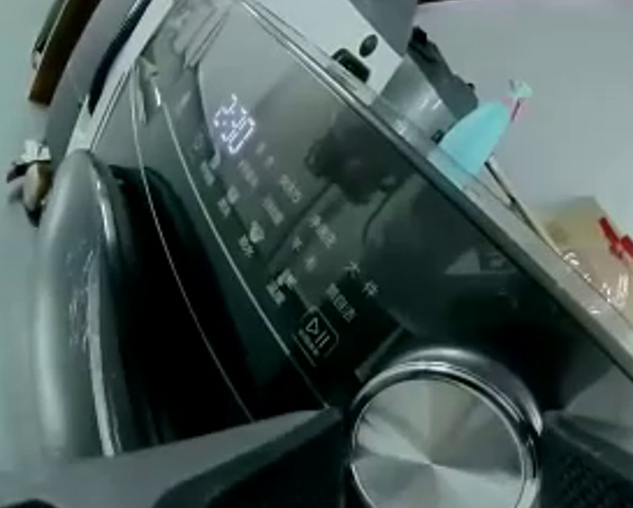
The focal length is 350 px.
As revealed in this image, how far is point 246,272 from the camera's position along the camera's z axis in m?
0.161

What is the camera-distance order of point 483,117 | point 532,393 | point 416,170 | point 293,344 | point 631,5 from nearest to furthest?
point 532,393 → point 416,170 → point 293,344 → point 483,117 → point 631,5

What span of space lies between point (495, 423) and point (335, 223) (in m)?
0.088

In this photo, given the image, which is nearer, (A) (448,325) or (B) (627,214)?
(A) (448,325)

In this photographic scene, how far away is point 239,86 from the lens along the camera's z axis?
0.623ft

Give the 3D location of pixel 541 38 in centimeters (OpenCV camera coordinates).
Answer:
(97.7, -104.4, 125.0)

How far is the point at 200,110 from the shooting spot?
0.214 m

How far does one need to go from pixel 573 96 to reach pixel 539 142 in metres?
0.277

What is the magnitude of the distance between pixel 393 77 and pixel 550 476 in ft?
4.123

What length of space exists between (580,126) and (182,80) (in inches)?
64.08

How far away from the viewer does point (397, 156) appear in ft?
0.400

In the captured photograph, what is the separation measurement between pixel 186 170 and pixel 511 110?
0.520m

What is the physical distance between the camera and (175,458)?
65 mm

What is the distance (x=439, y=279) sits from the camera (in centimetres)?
10.8

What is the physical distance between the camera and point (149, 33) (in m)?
0.635

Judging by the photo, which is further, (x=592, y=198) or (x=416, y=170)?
(x=592, y=198)

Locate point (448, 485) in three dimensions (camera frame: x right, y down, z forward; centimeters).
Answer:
(3.4, 6.8, 8.6)

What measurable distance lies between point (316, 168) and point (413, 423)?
0.101 meters

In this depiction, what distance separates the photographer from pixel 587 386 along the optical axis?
7.8cm

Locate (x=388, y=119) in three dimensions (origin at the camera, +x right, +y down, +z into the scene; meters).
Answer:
(0.025, -0.051, 0.127)

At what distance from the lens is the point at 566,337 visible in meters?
0.083

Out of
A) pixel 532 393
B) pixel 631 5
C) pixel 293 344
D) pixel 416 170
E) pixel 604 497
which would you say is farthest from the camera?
pixel 631 5

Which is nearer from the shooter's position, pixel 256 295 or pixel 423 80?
pixel 256 295
